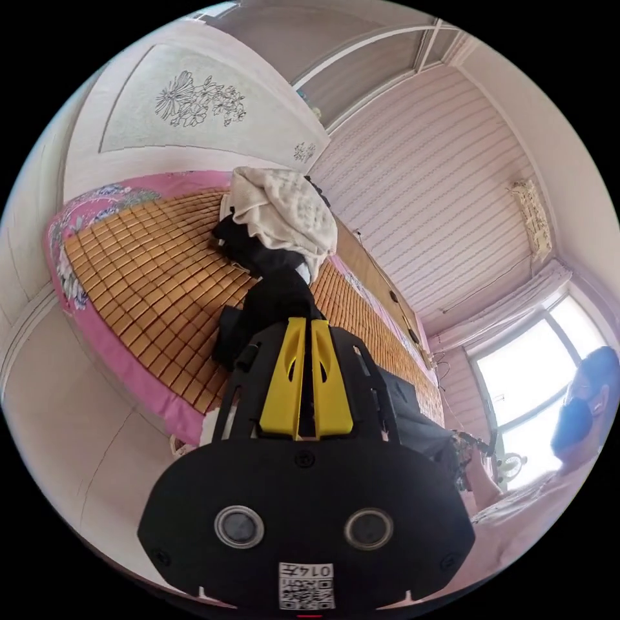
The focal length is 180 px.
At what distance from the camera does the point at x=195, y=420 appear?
8.3 inches
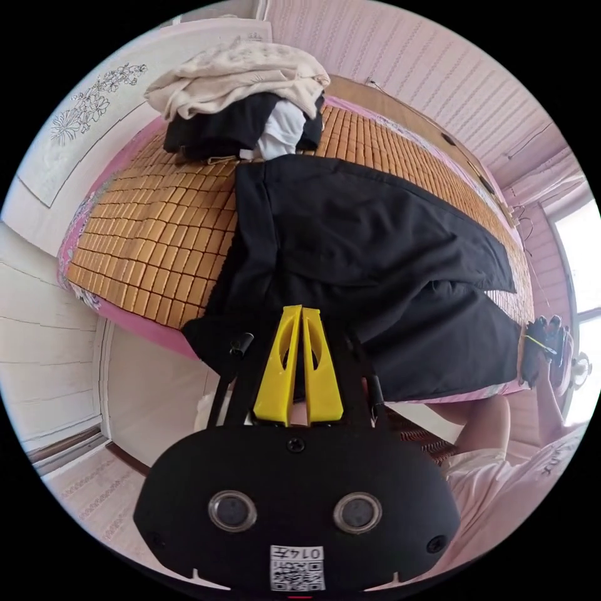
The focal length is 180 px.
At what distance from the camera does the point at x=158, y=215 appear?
8.0 inches
